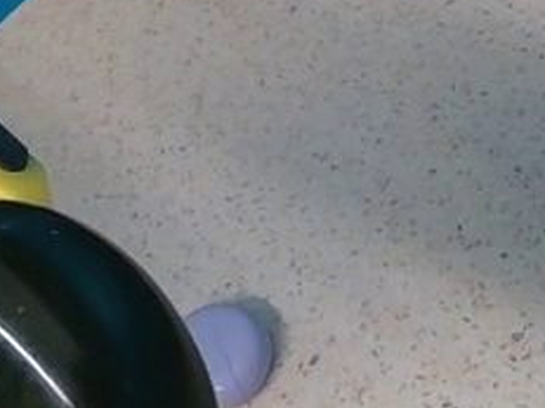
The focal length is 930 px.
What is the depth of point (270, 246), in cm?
44.6
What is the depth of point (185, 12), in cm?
58.8
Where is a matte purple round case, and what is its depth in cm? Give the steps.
Position in the image: (232, 347)
Endpoints: (219, 305), (256, 394)
Span in pixels = √((256 − 219)² + (394 − 305)²) = 96 px
Physical span ≈ 4.3 cm
Distance = focal length × physical span ÷ span in pixels = 930 × 4.3 ÷ 96 = 41.7 cm
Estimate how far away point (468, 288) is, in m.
0.388
